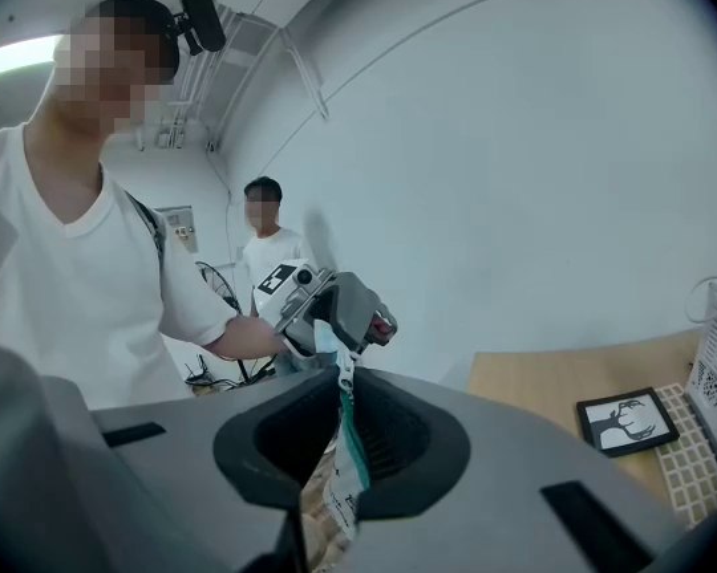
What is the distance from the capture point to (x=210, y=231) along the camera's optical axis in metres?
1.95

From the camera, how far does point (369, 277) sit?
3.524 ft

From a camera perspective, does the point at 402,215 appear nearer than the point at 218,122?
Yes

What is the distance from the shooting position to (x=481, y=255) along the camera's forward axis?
2.298 ft

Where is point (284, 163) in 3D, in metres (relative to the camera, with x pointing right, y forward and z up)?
(-0.546, 1.277, 0.914)

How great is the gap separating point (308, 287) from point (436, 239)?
0.71 meters

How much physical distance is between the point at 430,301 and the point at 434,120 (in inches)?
30.78

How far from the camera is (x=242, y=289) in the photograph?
2.18m

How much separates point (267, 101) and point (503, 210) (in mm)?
1924

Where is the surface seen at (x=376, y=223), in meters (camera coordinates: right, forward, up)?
(0.090, 0.955, 0.310)

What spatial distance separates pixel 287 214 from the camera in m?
1.40

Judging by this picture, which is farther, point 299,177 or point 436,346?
point 299,177

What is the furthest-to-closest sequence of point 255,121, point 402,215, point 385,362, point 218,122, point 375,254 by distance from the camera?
point 218,122 → point 255,121 → point 385,362 → point 375,254 → point 402,215

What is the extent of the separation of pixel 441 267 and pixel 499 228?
27.7 cm

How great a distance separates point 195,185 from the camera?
5.842 feet

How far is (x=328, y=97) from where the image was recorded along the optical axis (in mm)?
883

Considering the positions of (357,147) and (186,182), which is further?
(186,182)

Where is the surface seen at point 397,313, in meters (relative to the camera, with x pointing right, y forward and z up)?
(0.202, 1.026, -0.141)

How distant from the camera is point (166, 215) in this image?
1577 mm

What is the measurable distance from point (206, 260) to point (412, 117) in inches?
93.68

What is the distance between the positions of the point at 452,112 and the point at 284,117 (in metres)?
1.22

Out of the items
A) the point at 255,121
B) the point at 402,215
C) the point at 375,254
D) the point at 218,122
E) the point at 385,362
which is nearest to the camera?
the point at 402,215

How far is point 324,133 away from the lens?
98.2 cm
